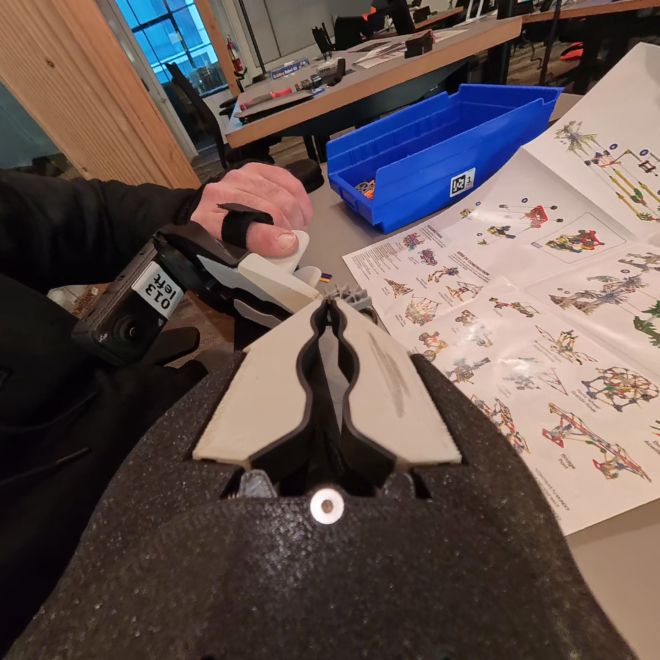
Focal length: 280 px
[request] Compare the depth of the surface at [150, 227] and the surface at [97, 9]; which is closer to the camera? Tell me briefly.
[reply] It looks like the surface at [150, 227] is nearer.
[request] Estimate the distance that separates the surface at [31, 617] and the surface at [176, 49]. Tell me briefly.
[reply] Around 656.5 centimeters, point to point.
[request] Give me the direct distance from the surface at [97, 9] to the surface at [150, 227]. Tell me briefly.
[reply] It's about 53.9 centimeters.
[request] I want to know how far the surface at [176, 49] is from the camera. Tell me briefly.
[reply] Around 433.3 centimeters.
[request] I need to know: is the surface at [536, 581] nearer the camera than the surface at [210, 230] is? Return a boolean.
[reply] true
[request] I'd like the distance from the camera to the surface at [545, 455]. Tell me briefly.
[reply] Roughly 19.3 centimeters from the viewpoint.
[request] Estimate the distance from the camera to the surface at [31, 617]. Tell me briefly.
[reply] 17.2 centimeters, roughly.
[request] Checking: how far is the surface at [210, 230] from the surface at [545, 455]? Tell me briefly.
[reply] Around 28.4 centimeters.
